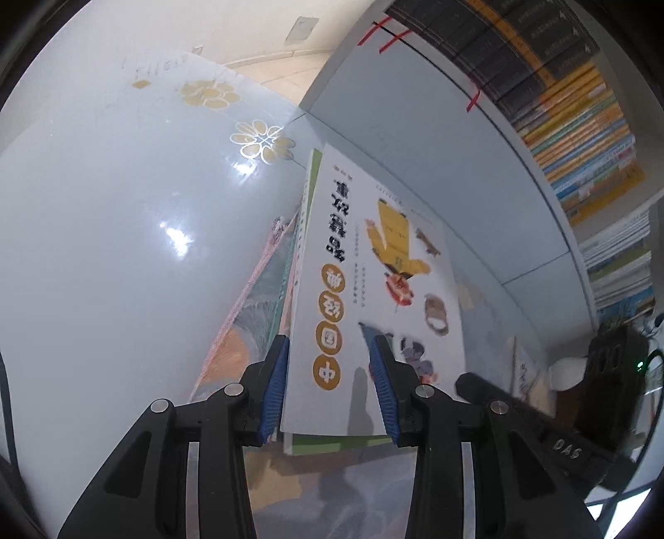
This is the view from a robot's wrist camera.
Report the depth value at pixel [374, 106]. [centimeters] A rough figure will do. ~29 centimeters
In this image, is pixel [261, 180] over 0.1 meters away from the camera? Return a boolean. True
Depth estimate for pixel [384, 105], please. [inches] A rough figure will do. ~11 inches
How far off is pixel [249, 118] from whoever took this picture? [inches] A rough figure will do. ~10 inches
